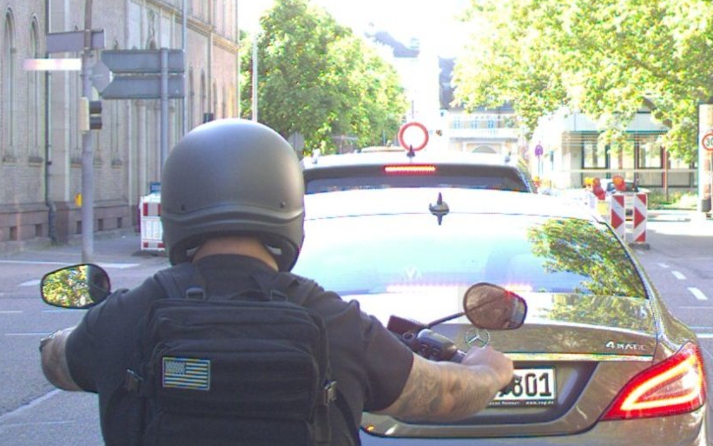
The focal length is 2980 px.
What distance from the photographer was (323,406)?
192 inches

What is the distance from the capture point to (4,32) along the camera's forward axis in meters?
49.1

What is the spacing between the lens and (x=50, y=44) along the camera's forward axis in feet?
190

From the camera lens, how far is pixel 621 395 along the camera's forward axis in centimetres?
972

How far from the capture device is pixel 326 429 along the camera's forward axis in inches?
192

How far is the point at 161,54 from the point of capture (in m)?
65.0

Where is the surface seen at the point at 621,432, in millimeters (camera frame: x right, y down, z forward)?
(865, 681, 9708)

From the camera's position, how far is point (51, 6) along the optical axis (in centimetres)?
5806

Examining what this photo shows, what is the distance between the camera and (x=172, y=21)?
74.3 metres

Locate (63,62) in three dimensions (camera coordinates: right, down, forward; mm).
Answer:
(-5109, -2789, 52338)

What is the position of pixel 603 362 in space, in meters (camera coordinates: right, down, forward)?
(0.81, 0.45, 9.76)

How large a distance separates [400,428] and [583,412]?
459cm

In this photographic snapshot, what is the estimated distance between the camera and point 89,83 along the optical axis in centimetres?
6112
